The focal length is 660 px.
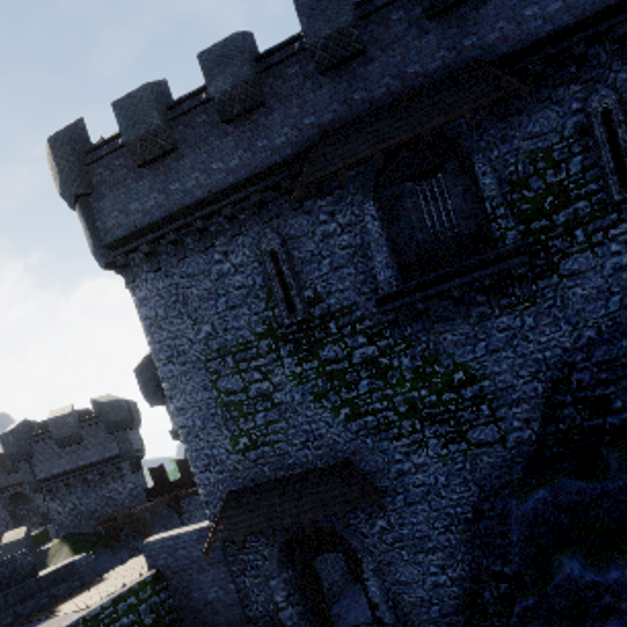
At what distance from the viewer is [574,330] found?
16873 millimetres

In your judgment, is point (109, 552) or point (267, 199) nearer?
point (267, 199)

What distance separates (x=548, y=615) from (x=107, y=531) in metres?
28.7

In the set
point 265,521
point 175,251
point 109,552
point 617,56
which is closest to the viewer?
point 617,56

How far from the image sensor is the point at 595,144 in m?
16.8

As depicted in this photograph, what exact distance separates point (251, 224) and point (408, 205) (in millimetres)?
4662

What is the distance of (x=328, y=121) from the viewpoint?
62.4 ft

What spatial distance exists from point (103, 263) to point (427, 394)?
11.0 m

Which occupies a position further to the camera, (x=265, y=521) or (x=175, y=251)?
(x=175, y=251)

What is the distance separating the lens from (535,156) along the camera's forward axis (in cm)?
1738

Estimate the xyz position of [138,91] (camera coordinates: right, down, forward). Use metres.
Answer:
(-4.83, -5.96, 20.56)

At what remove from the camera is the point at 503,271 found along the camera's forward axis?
17.4 metres

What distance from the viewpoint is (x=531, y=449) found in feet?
56.3

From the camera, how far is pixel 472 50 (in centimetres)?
1766

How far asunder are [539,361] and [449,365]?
2404 mm

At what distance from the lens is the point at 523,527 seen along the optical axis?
14990 mm

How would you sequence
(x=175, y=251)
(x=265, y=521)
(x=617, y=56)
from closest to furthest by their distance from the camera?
1. (x=617, y=56)
2. (x=265, y=521)
3. (x=175, y=251)

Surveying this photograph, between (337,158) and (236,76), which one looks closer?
(337,158)

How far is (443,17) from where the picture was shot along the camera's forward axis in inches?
706

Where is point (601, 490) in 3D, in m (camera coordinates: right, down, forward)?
(6.66, 4.06, 14.22)

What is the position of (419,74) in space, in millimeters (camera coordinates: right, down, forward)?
(2759, -5818, 18124)

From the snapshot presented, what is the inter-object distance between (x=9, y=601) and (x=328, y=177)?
633 inches

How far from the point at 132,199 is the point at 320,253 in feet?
20.1
